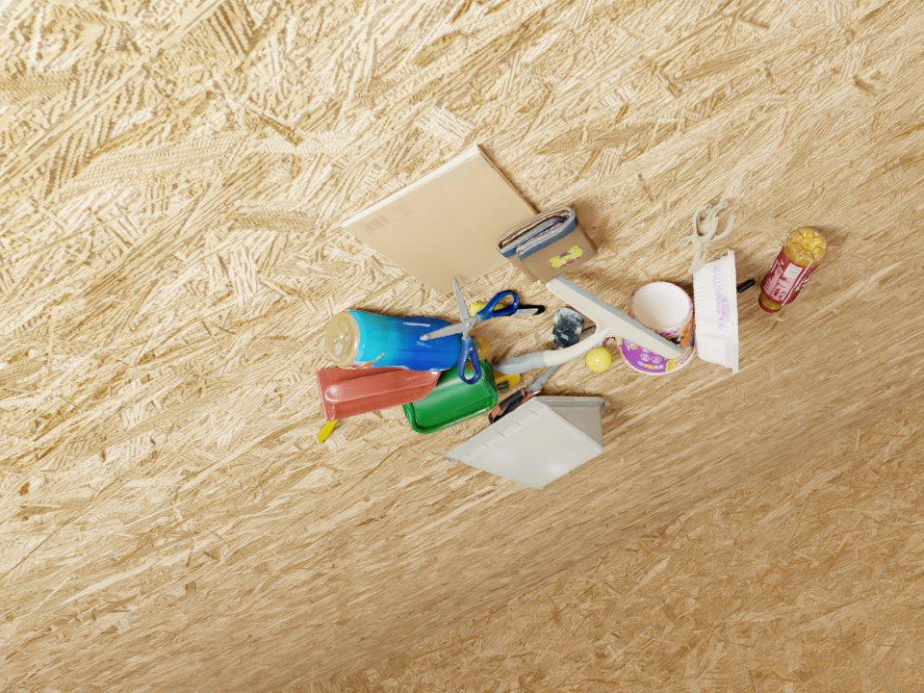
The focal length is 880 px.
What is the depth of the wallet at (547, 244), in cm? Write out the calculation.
Opposite edges: (499, 252), (575, 210)
True size parallel to the image plane ≈ 9.4 cm
Size in the image = √((575 - 499)² + (252 - 210)²) = 87 px
Depth = focal length × true size / size in the image = 880 × 9.4 / 87 = 95.1 cm
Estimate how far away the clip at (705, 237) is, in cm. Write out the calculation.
Opposite edges: (734, 216), (689, 270)
True size parallel to the image plane ≈ 8.7 cm
Size in the image = √((734 - 689)² + (270 - 216)²) = 70 px
Depth = focal length × true size / size in the image = 880 × 8.7 / 70 = 109.4 cm
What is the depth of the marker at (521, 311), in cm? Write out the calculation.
Opposite edges: (468, 308), (545, 308)
True size parallel to the image plane ≈ 9.6 cm
Size in the image = 545 - 468 = 77 px
Depth = focal length × true size / size in the image = 880 × 9.6 / 77 = 109.7 cm
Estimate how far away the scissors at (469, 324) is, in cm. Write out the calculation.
Opposite edges: (513, 290), (462, 380)
True size parallel to the image plane ≈ 12.0 cm
Size in the image = √((513 - 462)² + (380 - 290)²) = 103 px
Depth = focal length × true size / size in the image = 880 × 12.0 / 103 = 102.5 cm
